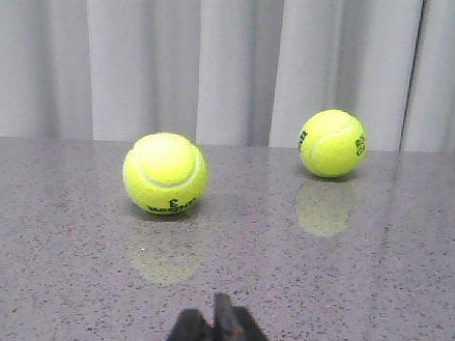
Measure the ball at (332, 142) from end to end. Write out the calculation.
Actual span ≈ 6.6 cm
Edge pixels: (332, 110), (332, 177)
Span in the image = 177 - 110 = 67 px
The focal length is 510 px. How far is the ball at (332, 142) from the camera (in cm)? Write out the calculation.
Distance = focal length × actual span / span in the image = 510 × 6.6 / 67 = 50.2 cm
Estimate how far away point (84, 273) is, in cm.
33.0
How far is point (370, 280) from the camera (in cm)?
32.7
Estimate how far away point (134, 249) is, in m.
0.363
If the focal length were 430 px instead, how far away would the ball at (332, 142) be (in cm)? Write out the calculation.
Distance = focal length × actual span / span in the image = 430 × 6.6 / 67 = 42.4 cm
